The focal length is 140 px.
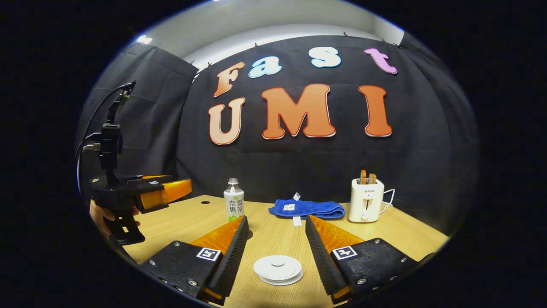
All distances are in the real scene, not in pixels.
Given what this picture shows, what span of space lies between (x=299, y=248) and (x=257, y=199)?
1.617 ft

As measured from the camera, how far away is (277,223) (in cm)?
47.8

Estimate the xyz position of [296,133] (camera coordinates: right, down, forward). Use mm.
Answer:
(106, -133, 660)

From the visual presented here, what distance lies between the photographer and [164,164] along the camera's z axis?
0.831m

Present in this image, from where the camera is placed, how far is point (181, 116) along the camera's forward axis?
3.285 ft

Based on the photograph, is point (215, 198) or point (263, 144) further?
point (215, 198)

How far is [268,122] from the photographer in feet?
2.333

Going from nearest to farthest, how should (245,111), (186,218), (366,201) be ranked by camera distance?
(366,201), (186,218), (245,111)

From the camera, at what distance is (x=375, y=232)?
0.280 meters

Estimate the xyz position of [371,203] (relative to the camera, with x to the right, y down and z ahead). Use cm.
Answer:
(32.5, 17.6, 35.2)

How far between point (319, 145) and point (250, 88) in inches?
22.78

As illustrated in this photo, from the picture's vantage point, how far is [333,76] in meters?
0.562

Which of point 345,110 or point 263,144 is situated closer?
point 345,110

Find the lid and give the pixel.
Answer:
(277, 269)

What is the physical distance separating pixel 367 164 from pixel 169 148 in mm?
1362

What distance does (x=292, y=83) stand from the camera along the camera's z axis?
2.151ft

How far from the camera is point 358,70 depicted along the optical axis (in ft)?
1.625

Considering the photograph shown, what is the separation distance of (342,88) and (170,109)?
4.246ft
